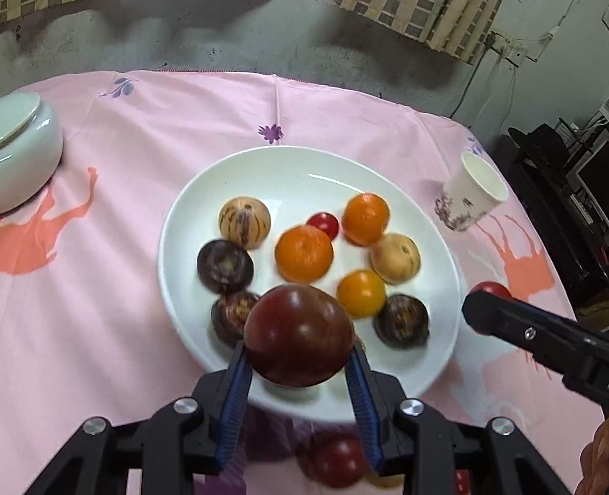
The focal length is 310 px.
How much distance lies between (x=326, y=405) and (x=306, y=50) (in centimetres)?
93.5

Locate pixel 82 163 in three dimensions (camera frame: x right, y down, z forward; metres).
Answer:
(-0.228, -0.092, 0.254)

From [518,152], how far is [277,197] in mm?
1230

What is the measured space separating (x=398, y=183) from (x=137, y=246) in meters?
0.303

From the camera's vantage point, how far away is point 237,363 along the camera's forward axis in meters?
0.101

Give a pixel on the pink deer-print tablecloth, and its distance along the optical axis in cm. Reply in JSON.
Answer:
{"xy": [45, 327], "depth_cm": 16.7}

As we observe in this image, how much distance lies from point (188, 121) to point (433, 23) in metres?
0.701

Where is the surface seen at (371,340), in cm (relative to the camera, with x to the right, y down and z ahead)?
(5.4, 7.4, 23.8)

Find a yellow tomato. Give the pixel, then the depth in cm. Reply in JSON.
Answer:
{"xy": [361, 293], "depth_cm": 22.3}

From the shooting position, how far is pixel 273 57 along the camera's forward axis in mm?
808

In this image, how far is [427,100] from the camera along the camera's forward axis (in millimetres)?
985

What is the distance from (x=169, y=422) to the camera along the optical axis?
6.3 centimetres

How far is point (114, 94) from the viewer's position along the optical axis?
0.326m

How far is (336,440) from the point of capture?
0.540 ft

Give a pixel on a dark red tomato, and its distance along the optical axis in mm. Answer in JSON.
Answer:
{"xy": [299, 335], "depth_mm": 95}

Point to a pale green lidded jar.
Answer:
(7, 163)

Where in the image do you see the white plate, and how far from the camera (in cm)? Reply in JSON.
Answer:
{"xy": [197, 201], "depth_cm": 24.6}

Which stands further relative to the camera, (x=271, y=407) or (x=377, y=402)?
(x=271, y=407)

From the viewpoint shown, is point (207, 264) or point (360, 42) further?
point (360, 42)

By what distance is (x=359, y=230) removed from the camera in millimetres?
270

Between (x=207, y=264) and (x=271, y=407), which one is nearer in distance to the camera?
(x=271, y=407)

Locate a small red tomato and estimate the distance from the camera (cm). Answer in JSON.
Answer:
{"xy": [323, 223], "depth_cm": 26.2}

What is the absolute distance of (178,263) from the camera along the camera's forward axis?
0.695 ft
